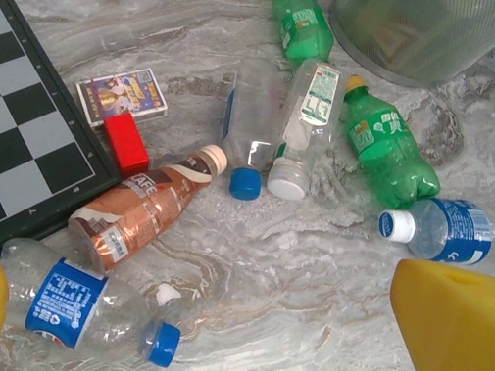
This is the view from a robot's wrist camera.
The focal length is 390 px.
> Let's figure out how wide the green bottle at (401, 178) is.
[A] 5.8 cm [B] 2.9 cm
[A]
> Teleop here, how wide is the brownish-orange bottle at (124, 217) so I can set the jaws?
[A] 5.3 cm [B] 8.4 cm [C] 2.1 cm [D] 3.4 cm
[A]
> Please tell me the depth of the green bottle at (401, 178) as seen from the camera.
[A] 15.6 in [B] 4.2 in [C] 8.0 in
[A]
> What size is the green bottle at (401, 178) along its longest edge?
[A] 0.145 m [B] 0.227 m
[A]
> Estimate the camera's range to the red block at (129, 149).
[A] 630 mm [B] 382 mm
[B]
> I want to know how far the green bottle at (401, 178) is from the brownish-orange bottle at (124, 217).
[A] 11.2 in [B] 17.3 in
[A]
